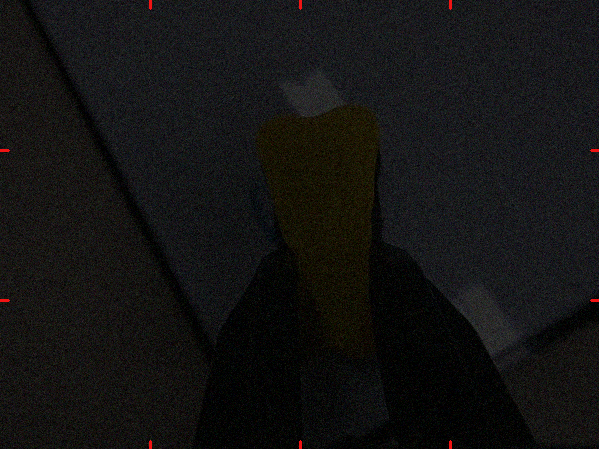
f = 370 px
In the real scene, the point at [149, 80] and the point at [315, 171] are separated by 4 inches, point to point.
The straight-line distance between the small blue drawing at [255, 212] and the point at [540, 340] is 4 inches.
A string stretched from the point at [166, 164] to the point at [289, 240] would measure 3 inches.
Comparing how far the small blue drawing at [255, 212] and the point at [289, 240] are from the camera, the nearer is the point at [289, 240].
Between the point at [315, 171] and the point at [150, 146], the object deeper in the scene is the point at [150, 146].
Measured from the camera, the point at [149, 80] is 6 inches away.
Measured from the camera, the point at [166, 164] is 6 inches away.
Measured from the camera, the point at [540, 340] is 4 inches away.
